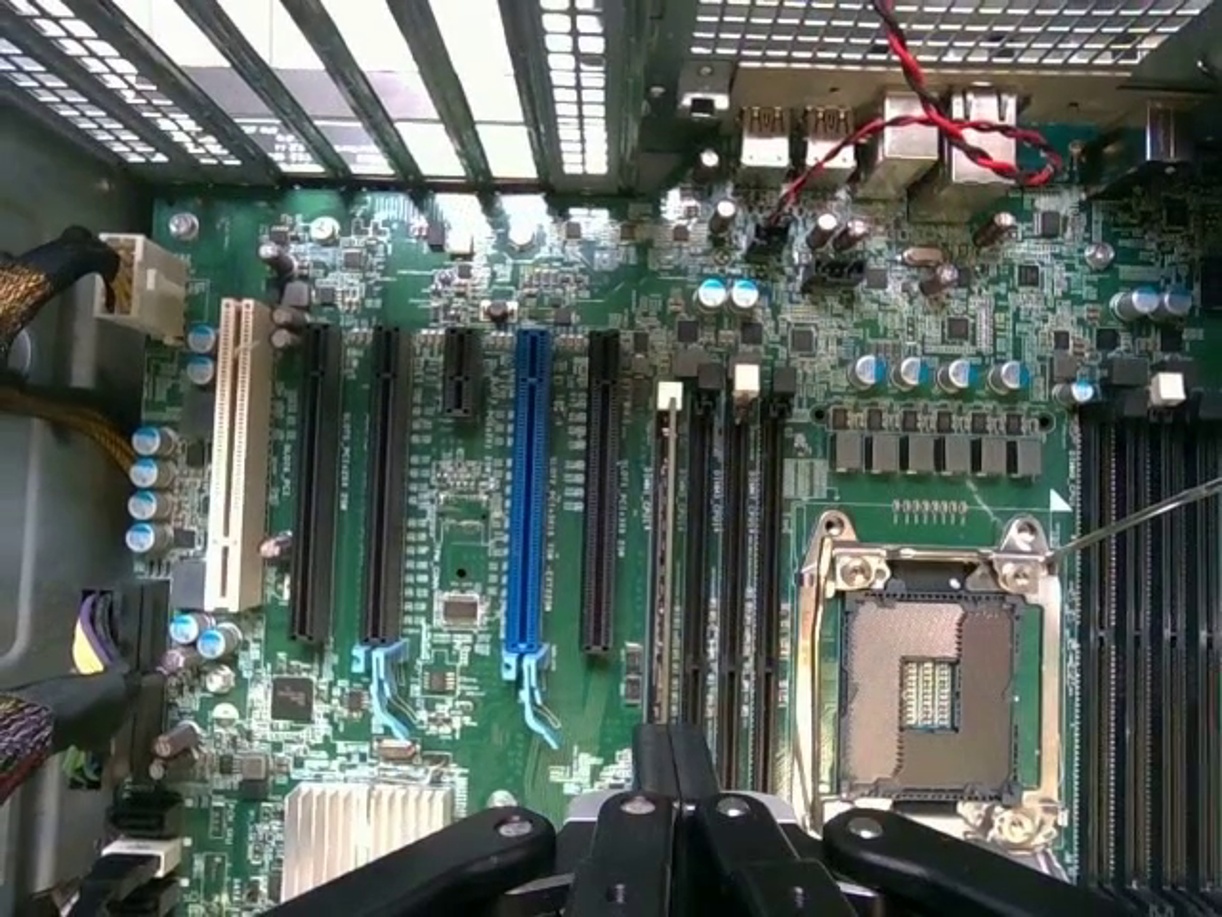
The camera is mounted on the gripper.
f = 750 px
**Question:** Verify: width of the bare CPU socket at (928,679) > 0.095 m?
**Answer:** Nope

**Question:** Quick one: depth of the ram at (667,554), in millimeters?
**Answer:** About 216 mm

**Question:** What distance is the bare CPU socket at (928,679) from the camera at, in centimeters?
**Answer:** About 21.5 cm

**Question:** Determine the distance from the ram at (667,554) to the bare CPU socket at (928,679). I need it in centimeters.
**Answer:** About 8.4 cm

